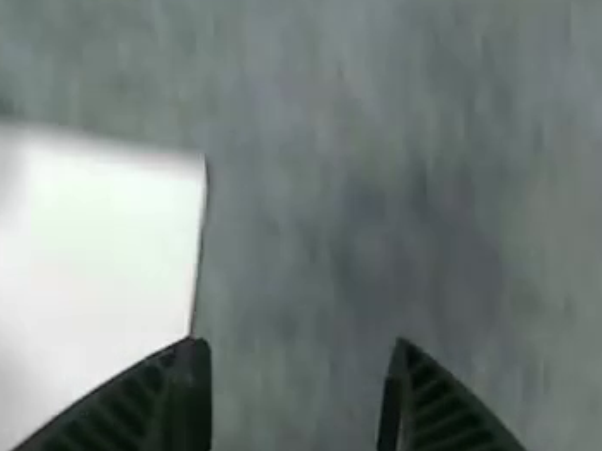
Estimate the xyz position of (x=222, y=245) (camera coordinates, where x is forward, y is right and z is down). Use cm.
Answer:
(24.8, -2.5, 0.6)

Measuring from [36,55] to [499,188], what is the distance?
16.7 centimetres

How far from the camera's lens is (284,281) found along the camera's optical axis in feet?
0.839

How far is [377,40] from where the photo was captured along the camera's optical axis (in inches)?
10.65

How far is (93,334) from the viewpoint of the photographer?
0.233 metres

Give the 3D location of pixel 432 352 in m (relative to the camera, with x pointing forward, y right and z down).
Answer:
(0.277, 0.047, 0.045)

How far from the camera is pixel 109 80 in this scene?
0.235 m

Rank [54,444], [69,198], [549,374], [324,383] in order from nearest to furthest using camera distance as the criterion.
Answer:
1. [54,444]
2. [69,198]
3. [324,383]
4. [549,374]

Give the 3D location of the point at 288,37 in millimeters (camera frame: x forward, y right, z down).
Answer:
(258, -4, -62)

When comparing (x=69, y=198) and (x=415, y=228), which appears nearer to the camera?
(x=69, y=198)

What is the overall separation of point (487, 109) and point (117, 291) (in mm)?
148

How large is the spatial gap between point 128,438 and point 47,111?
0.487 ft

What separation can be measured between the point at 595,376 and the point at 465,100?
118 mm

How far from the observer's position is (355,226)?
266 millimetres

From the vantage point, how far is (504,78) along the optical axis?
0.290 meters

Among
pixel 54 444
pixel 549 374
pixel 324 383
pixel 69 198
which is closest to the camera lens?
pixel 54 444

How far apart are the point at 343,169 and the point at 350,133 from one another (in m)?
0.013

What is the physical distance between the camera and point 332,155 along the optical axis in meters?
0.263

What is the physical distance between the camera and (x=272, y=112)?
25.5cm

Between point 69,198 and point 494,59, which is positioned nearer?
point 69,198

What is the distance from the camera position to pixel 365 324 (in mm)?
267

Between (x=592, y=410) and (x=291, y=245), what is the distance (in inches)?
5.49

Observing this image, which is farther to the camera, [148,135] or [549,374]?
[549,374]
